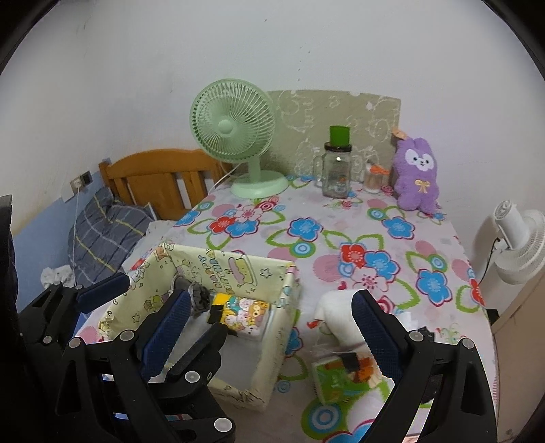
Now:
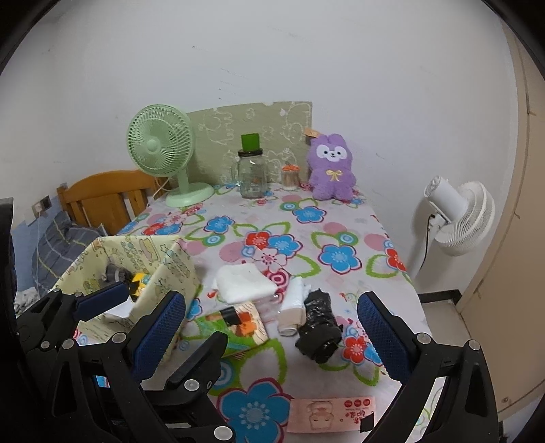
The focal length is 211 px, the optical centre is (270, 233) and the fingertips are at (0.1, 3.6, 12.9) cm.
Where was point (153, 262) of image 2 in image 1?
[243, 285]
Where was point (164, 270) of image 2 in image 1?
[283, 316]
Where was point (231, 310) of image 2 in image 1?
[351, 356]
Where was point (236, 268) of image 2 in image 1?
[344, 296]
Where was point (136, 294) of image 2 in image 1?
[222, 324]
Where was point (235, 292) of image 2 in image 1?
[353, 331]
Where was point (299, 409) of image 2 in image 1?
out of view
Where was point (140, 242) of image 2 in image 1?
[229, 260]
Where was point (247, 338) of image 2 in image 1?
[363, 384]
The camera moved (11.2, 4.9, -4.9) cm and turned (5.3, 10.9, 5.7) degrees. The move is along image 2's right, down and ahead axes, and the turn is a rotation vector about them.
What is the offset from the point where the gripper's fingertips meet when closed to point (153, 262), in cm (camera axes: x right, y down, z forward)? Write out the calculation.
Same point in image 1: (243, 285)
Lens distortion: too large to triangulate
Depth by eye ≈ 29.5 cm
Right of the camera ≈ -18.7 cm
Down from the camera ≈ 4.7 cm
From the fingertips = (right, down, depth) − fingertips = (-18.7, 4.7, 29.5) − (0.1, 3.6, 12.9) = (-18.8, 1.1, 16.6) cm
Between the fingers? no
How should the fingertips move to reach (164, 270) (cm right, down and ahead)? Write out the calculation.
Same point in image 1: (283, 316)
Lens distortion: too large to triangulate
Depth by eye ≈ 22.2 cm
Right of the camera ≈ -12.5 cm
Down from the camera ≈ 4.4 cm
From the fingertips = (right, down, depth) − fingertips = (-12.5, 4.4, 22.2) − (0.1, 3.6, 12.9) = (-12.6, 0.8, 9.3) cm
Between the fingers? no
